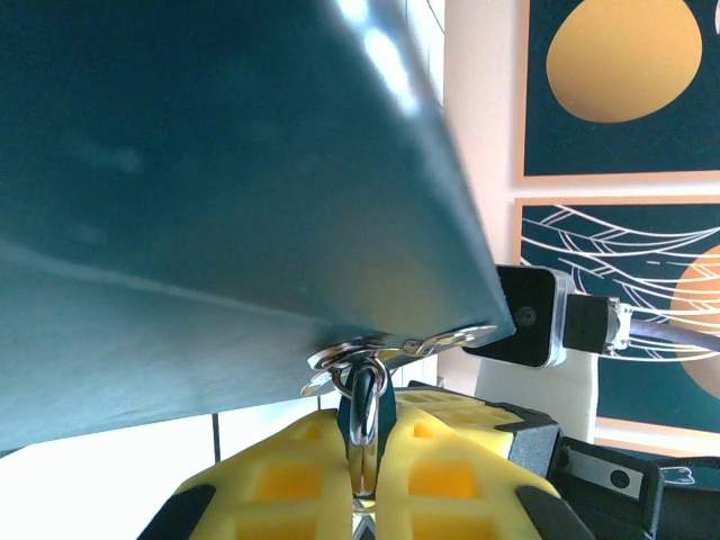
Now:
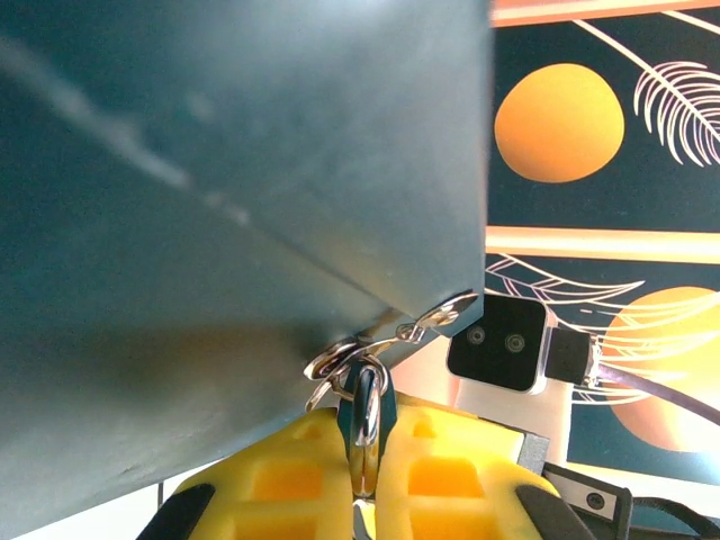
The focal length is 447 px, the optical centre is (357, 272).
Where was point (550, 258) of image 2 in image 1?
[613, 206]
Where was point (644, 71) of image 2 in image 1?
out of view
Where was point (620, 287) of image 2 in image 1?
[694, 234]
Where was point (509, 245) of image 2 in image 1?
[565, 195]
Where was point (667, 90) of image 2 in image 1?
out of view
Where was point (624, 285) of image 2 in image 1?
[699, 232]
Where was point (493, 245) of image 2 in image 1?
[547, 196]
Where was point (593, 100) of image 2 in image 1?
[664, 21]
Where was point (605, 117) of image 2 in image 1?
[678, 40]
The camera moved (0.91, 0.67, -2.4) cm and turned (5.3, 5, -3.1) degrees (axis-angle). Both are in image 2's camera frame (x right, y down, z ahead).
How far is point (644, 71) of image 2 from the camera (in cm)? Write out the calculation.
In image 1: out of view, so can't triangulate
Depth by eye ≈ 62.6 cm
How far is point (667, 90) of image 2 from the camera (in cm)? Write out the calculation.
In image 1: out of view, so can't triangulate
Depth by eye ≈ 61.8 cm
